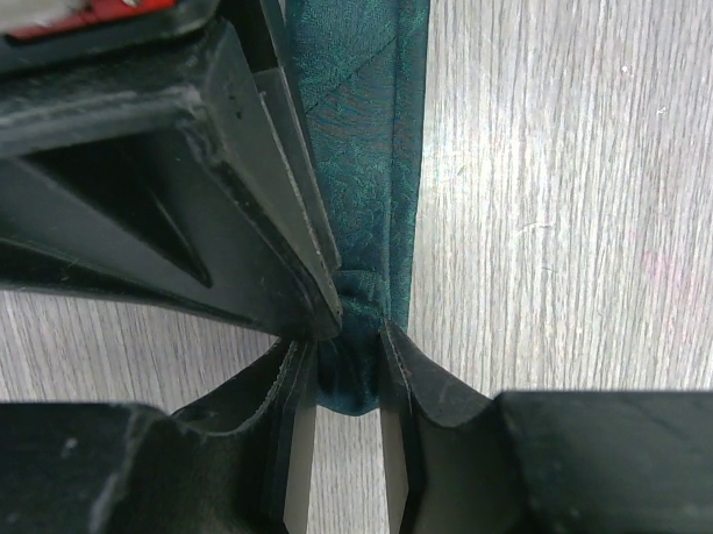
From the camera's viewpoint, the closer of the spot at x=333, y=123 and the spot at x=693, y=320 is the spot at x=333, y=123.
The spot at x=693, y=320 lies at a distance from the spot at x=375, y=180 of about 0.13 m.
The estimated distance from the spot at x=597, y=176 to the spot at x=687, y=130 is 0.03 m.
Looking through the camera, the spot at x=597, y=176 is about 0.15 m away.
The camera's distance to the spot at x=574, y=296 comes out to 0.16 m.
From the viewpoint of this photo, the spot at x=687, y=130 is 0.15 m away.
Of the spot at x=19, y=390 and the spot at x=375, y=180, the one sitting further away is the spot at x=19, y=390.
